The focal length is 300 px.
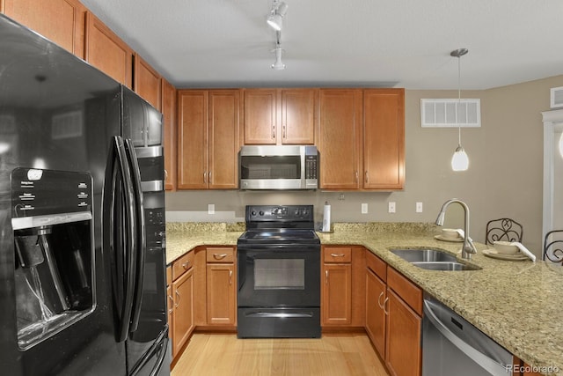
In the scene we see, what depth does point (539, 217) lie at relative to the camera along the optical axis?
3145 millimetres

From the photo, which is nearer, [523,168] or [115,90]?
[115,90]

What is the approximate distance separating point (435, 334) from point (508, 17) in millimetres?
2008

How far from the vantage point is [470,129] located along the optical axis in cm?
336

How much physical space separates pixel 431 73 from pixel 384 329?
7.74ft

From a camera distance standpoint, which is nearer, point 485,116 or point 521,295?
point 521,295

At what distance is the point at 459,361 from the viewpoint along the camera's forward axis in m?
1.23

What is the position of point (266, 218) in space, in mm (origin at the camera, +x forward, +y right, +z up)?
(3291, -170, -341)

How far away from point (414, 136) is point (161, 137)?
114 inches

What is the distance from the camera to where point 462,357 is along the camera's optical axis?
122 centimetres

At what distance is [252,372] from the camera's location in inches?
87.7

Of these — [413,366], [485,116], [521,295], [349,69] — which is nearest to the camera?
[521,295]

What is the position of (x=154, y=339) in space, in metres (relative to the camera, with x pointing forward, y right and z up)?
(1.26, -0.54, -0.64)

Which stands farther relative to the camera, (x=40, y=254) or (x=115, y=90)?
(x=115, y=90)

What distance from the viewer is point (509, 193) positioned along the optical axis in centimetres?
328

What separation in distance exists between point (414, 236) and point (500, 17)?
202cm

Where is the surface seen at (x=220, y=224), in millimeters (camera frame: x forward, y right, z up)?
(3291, -676, -399)

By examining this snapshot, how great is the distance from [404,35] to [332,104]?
98 cm

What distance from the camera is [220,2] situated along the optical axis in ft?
5.76

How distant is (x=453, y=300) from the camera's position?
1251 millimetres

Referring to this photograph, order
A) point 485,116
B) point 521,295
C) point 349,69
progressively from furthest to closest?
1. point 485,116
2. point 349,69
3. point 521,295

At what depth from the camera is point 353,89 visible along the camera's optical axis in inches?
119

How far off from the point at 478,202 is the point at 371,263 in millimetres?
1770
